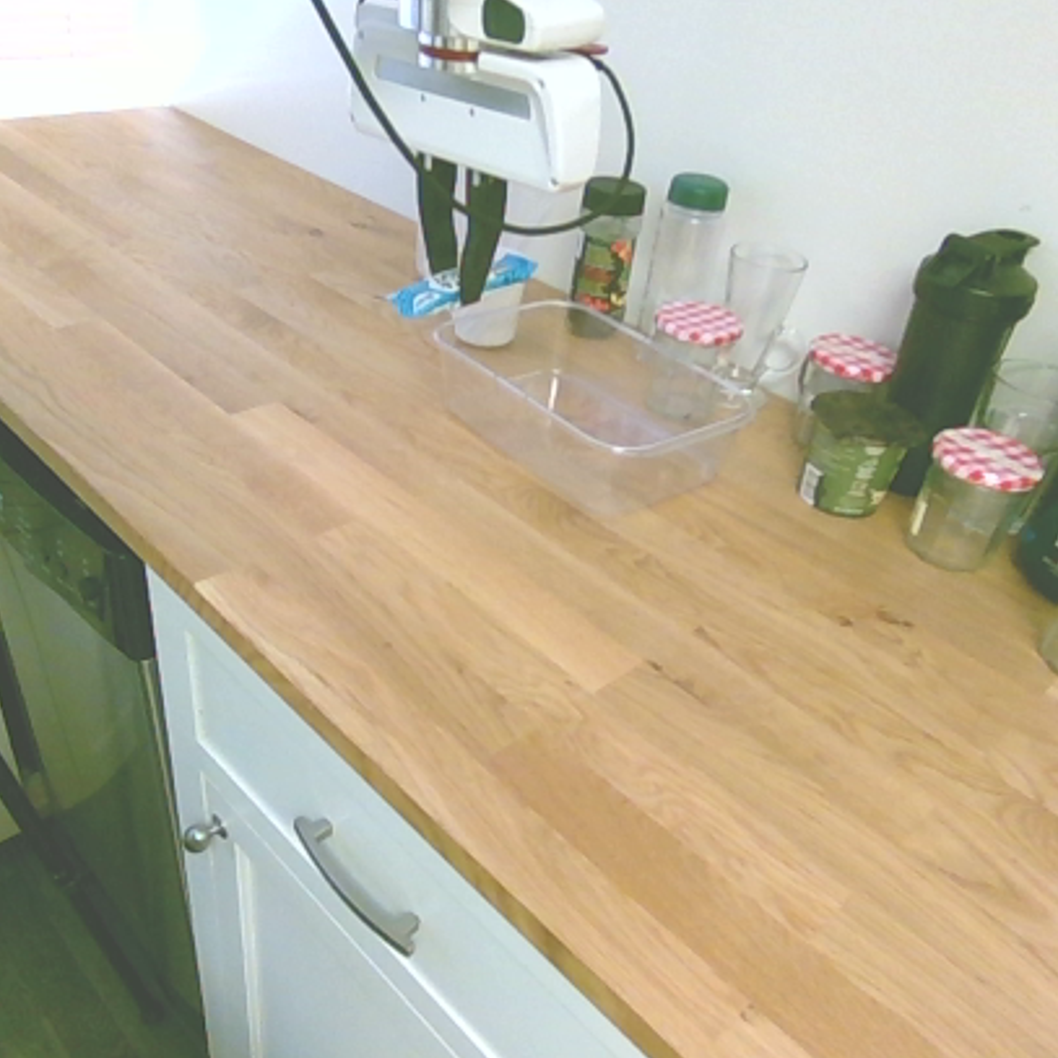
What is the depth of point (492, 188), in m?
0.663
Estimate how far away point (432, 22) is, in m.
0.597
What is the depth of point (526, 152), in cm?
62.1
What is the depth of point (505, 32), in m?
0.578
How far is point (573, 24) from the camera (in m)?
0.578
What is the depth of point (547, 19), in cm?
57.0
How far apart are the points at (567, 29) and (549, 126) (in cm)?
5.0
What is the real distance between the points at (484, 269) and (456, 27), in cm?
16.1
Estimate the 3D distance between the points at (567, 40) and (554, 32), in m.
0.011
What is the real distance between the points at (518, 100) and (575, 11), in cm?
5.7
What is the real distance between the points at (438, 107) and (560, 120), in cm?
10.4
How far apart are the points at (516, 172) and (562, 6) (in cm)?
9.4
